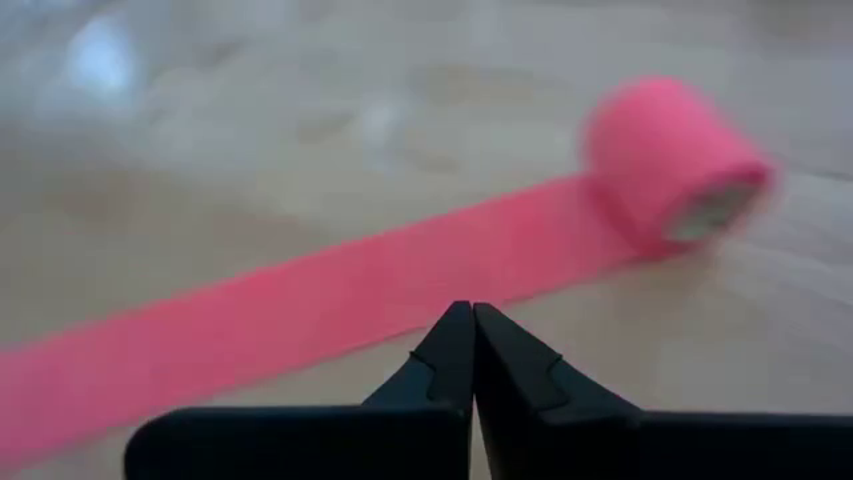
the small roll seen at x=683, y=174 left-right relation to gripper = right
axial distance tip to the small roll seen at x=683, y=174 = 44 mm
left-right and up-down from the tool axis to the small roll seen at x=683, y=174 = 72 mm right; 27 mm up
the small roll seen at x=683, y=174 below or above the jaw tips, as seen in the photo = above
